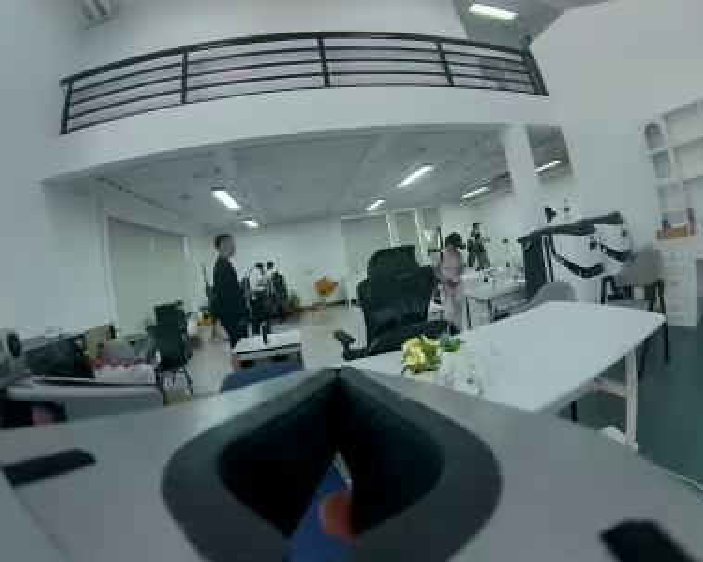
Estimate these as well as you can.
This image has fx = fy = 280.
Q1. Point x=533, y=275 or point x=368, y=214, which one's closer?
A) point x=368, y=214 B) point x=533, y=275
A1. B)

Q2. distance camera point x=154, y=262
A) 23 feet B) 15 feet
A2. B)

Q3. How far is point x=564, y=234 away from point x=112, y=219?
A) 12 feet B) 27 feet C) 18 feet
A3. C)

Q4. Guess how far point x=177, y=95 is from the lens.
A) 13 feet B) 4 feet C) 7 feet
A4. C)

Q5. Which one is less deep in the scene, point x=564, y=234 or point x=112, y=219?
A) point x=112, y=219 B) point x=564, y=234
A5. B)

Q6. Quick one: depth of point x=366, y=43?
A) 33 feet B) 16 feet C) 8 feet
A6. C)

